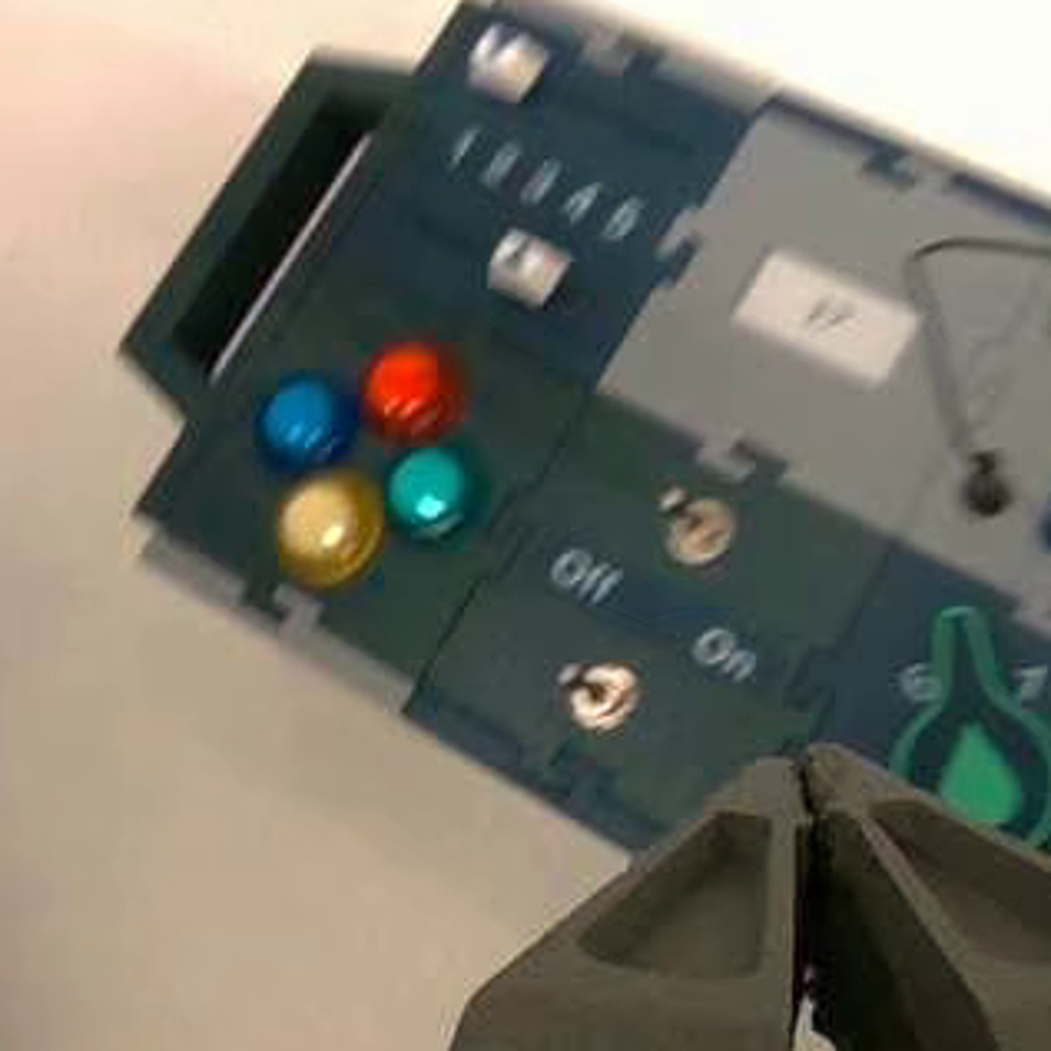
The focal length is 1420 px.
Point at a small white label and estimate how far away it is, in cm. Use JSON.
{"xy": [813, 306], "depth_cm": 40.0}
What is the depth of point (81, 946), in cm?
48.1
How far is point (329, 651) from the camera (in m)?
0.397
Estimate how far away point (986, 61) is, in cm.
50.7
